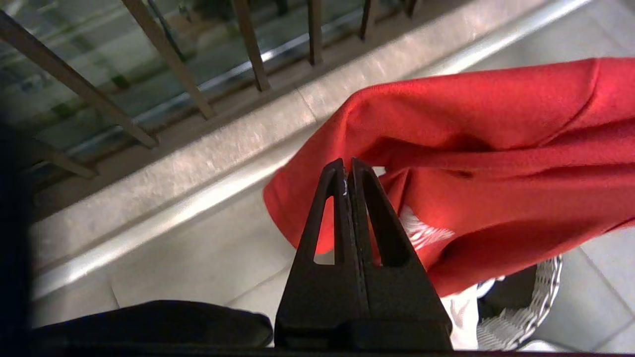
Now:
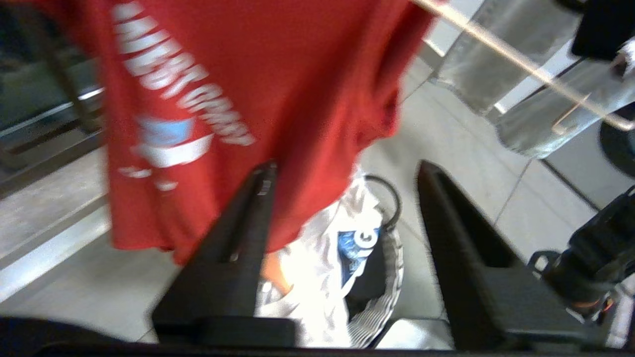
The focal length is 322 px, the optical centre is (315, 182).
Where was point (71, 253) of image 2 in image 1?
[234, 191]
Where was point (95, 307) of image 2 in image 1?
[246, 239]
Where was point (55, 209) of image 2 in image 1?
[229, 154]
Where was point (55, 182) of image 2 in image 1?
[232, 131]
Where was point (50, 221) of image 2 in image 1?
[226, 163]
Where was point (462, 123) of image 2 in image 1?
out of view
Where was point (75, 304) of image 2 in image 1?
[233, 233]
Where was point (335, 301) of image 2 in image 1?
[469, 300]
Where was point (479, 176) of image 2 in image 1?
out of view
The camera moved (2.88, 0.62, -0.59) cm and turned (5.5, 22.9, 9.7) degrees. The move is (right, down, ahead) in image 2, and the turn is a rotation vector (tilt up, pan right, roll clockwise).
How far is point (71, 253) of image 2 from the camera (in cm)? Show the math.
Match in image 1: (234, 191)
Lens distortion: small
Corrected for the turn = (234, 191) rotated by (-5.5, -22.9, -9.7) degrees = (78, 257)
Disparity in x = 78 − 71 = 7 px, too small to triangulate
Estimated depth ≈ 82.4 cm
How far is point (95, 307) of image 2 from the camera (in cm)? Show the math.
Match in image 1: (246, 239)
Lens distortion: small
Corrected for the turn = (246, 239) rotated by (-5.5, -22.9, -9.7) degrees = (103, 312)
Disparity in x = 103 − 95 = 8 px, too small to triangulate
Estimated depth ≈ 84.5 cm
